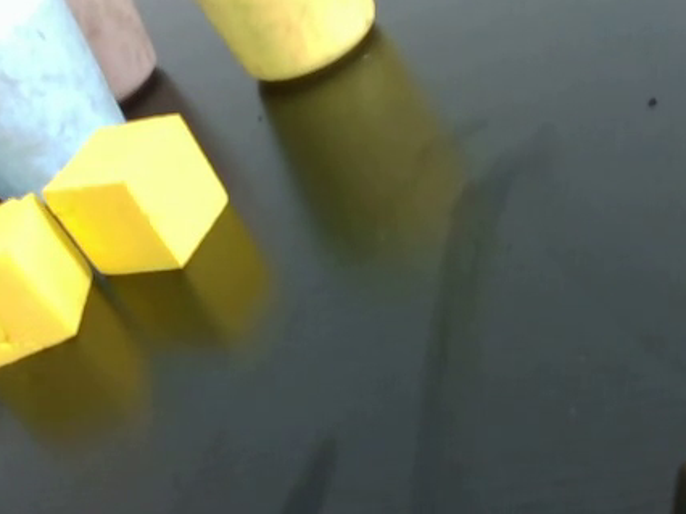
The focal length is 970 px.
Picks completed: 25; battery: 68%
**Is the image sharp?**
No, it's slightly blurry.

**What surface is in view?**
A dark grey, shiny surface.

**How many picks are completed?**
25 picks have been completed.

**How far away does the pale pink cup at (103, 4) sit from the point where this was shot? I need it in centimeters. Just the number.**
43.9

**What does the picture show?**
Two yellow blocks sit beside pale blue, pinkish and yellow rounded objects on a dark, reflective surface.

